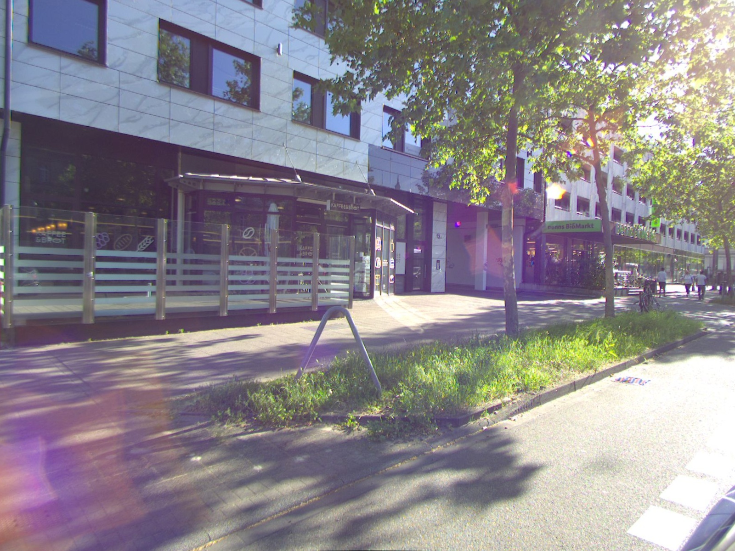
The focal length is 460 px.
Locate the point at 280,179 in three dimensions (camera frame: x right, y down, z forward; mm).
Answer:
(-2471, -2626, 12930)

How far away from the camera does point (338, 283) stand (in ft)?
37.9

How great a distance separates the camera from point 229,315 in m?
9.58

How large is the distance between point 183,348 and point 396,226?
15.0m

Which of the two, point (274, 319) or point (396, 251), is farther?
point (396, 251)

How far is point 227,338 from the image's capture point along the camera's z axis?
8.17 m

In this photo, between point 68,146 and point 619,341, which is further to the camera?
point 68,146

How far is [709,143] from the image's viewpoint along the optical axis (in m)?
9.76

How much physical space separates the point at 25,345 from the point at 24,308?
570 millimetres

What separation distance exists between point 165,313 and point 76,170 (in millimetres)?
5797

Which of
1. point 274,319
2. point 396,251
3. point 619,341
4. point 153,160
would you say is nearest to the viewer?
point 619,341

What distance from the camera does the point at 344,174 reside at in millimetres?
16125

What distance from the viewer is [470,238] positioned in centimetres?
3021

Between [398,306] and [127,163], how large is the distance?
8.92 meters

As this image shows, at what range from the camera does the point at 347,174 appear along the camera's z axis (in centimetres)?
1623

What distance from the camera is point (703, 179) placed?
77.6 ft

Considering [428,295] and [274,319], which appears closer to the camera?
[274,319]

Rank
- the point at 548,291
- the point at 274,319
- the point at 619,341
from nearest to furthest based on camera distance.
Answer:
the point at 619,341
the point at 274,319
the point at 548,291

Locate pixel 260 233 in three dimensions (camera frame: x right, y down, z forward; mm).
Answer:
(-3149, -1181, 13470)

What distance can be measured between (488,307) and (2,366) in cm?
1268

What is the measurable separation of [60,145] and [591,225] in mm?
24366

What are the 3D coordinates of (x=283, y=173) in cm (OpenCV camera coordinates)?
(-291, -340, 1578)

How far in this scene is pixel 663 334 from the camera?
30.1 ft
